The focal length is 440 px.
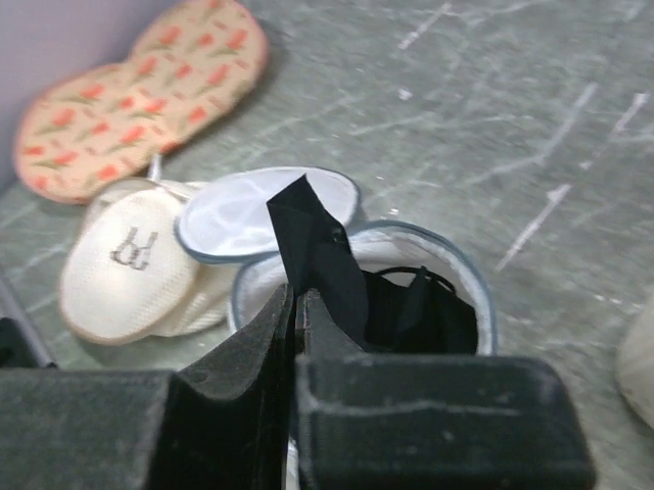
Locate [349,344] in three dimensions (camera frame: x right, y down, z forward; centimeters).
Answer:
(0.5, 2.1, 9.4)

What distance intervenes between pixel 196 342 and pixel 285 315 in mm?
310

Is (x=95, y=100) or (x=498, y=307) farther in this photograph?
(x=95, y=100)

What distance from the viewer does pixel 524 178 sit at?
1.272 feet

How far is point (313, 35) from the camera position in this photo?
523 mm

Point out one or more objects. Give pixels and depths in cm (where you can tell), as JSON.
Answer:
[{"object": "bag", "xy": [457, 277]}, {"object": "bra", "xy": [316, 245], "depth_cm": 15.2}]

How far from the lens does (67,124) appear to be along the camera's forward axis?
521mm

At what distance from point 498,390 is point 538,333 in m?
0.340

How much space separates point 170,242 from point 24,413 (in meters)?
0.386

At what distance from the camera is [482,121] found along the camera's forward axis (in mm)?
421

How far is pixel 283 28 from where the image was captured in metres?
0.540

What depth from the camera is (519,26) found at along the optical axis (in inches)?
17.97

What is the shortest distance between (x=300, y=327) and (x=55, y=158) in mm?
505

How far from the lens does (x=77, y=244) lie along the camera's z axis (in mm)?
449

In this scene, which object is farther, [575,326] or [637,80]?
[637,80]

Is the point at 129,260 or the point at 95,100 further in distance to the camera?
the point at 95,100

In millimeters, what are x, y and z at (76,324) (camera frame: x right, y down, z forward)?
(-230, 72, 398)

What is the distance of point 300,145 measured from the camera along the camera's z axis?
460 mm
